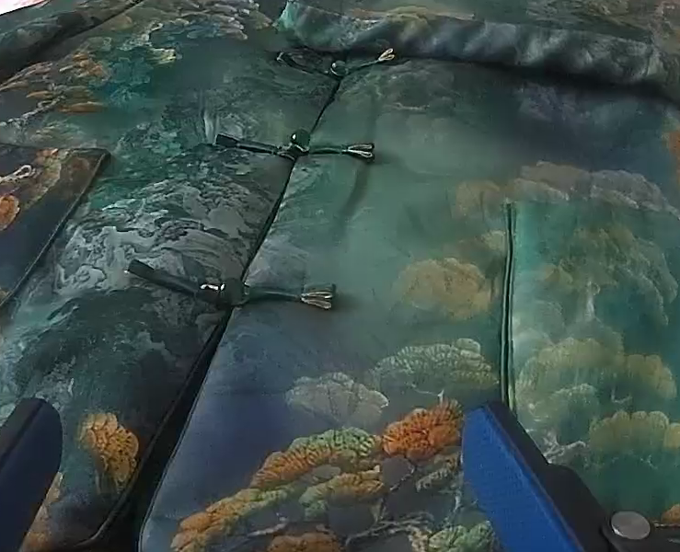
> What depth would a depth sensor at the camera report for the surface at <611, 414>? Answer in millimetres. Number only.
173
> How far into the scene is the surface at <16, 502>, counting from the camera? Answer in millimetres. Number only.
80
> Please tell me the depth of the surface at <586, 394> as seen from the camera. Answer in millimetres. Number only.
178
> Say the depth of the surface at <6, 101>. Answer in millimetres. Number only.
326
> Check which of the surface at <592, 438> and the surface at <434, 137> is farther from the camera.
surface at <434, 137>
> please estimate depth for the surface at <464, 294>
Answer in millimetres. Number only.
212
